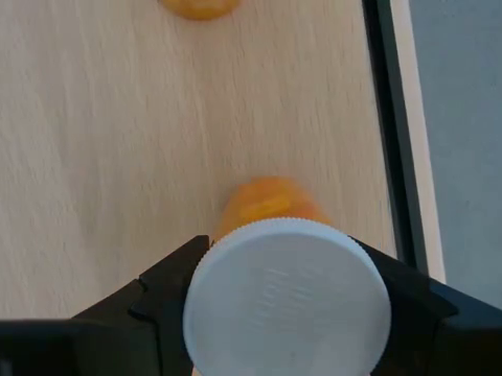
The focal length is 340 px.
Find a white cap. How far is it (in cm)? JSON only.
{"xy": [287, 309], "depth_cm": 6.6}
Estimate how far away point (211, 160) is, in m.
0.132
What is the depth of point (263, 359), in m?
0.067
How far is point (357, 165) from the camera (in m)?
0.139
